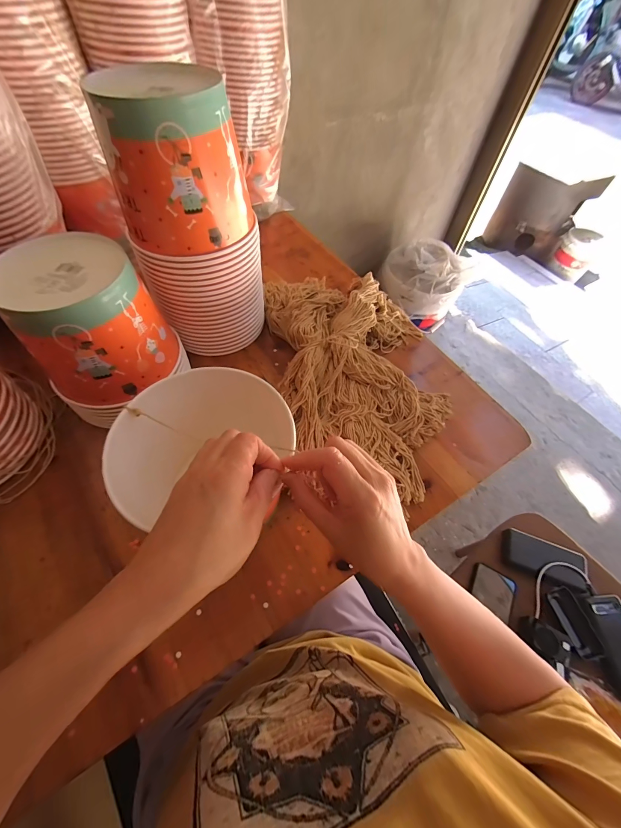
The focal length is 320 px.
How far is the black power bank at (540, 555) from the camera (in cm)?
64.6
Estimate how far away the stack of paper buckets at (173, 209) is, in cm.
41.0
